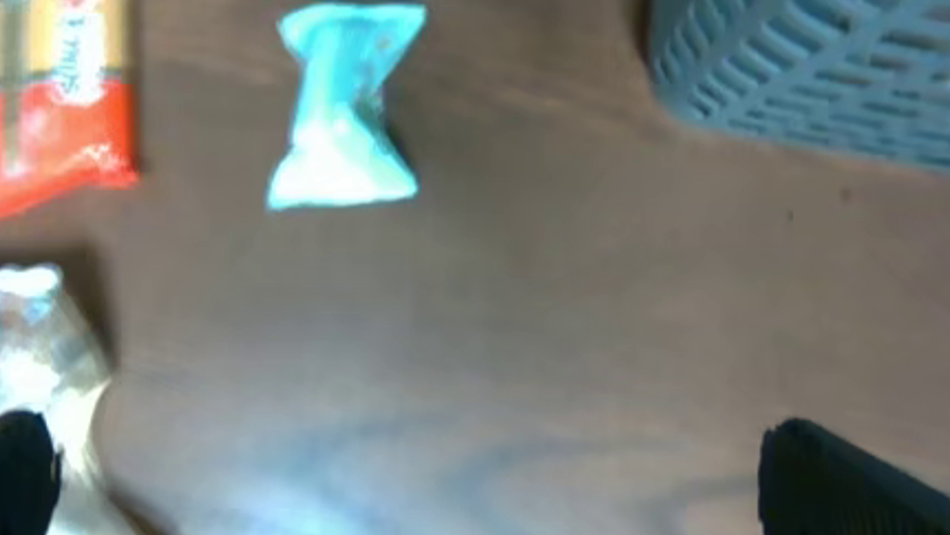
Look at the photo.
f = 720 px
**Question:** Does the red spaghetti packet located at (58, 102) have to be shifted right or left in the frame to come in line with the gripper?
**Answer:** Right

**Question:** The teal packet located at (343, 169) is fixed in place; which horizontal direction should the red spaghetti packet located at (58, 102) be shifted to reach it?
**Answer:** Right

